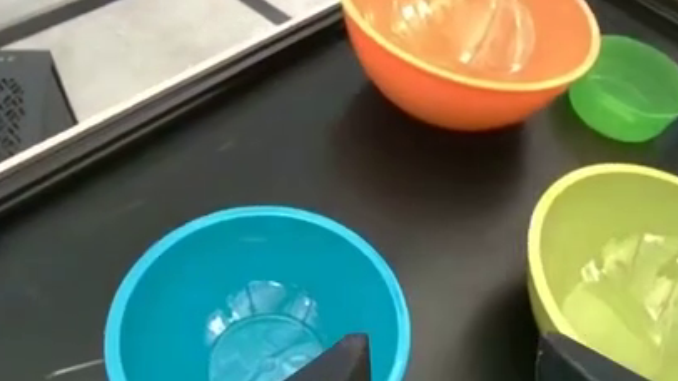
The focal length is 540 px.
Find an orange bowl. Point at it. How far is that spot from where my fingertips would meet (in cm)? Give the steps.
Where the fingertips would meet: pixel (453, 360), depth ~ 11.0 cm
Orange bowl: pixel (460, 101), depth ~ 42.4 cm
Forward = object depth - fingertip depth = 42.4 - 11.0 = 31.4 cm
Right of the fingertips ~ 3.4 cm
Down from the fingertips ~ -14.8 cm
Straight-line distance = sqrt(forward**2 + right**2 + down**2) = sqrt(31.4**2 + 3.4**2 + (-14.8)**2) = 34.9 cm
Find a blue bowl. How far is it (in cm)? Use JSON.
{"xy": [263, 283], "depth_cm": 35.2}
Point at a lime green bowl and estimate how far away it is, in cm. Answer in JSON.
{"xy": [612, 203], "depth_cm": 40.0}
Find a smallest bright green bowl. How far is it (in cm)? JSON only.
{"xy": [627, 82], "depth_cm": 59.1}
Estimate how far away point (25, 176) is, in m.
0.38
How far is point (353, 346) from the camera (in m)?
0.10
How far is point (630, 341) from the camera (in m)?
0.41
